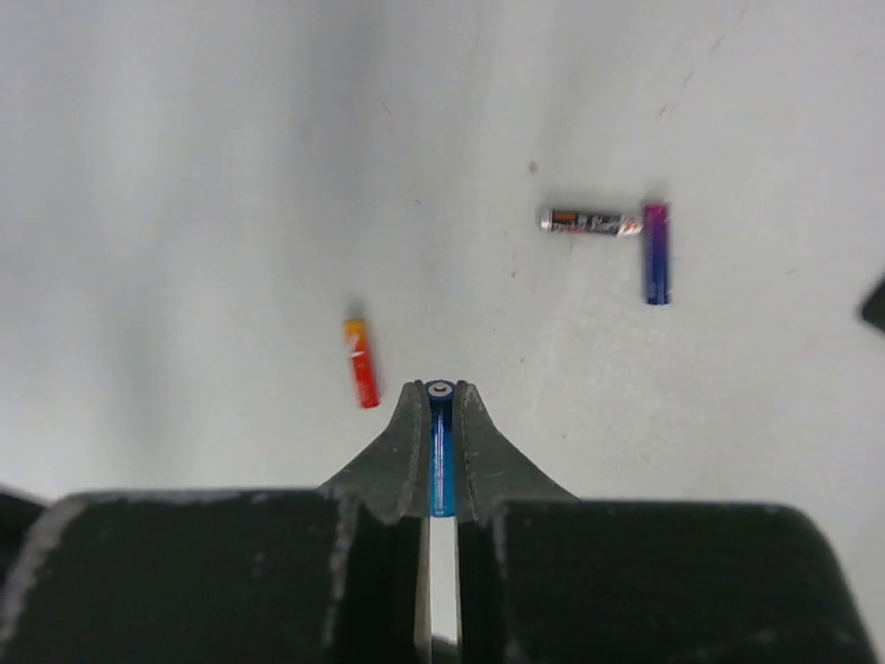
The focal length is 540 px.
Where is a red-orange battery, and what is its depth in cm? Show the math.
Pixel: (354, 328)
Endpoints: (353, 320), (370, 407)
Apparent span = √((370 − 353)² + (407 − 320)²) = 89 px
True span ≈ 4.2 cm
Distance from the camera = focal length × true span ÷ apparent span = 540 × 4.2 ÷ 89 = 25.5 cm
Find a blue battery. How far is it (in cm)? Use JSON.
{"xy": [440, 397], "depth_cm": 13.2}
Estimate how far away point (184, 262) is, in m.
0.262
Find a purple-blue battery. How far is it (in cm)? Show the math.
Pixel: (656, 215)
Endpoints: (655, 204), (657, 304)
Apparent span = √((657 − 655)² + (304 − 204)²) = 100 px
True span ≈ 4.2 cm
Distance from the camera = focal length × true span ÷ apparent span = 540 × 4.2 ÷ 100 = 22.7 cm
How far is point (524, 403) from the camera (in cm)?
25.7
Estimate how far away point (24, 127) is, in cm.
25.7
